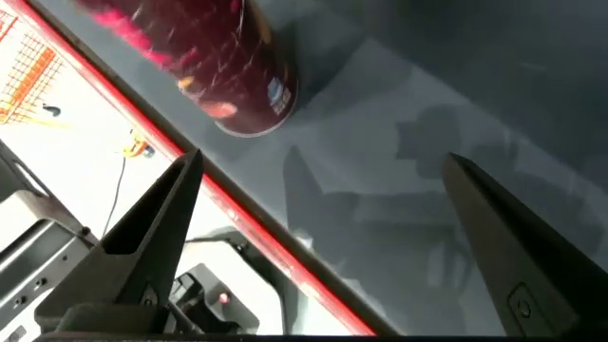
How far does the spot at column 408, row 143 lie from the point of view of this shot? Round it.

22 centimeters

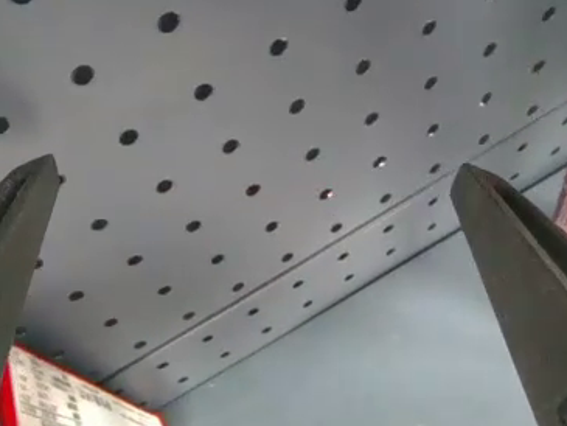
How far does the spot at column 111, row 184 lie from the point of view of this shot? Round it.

15 centimeters

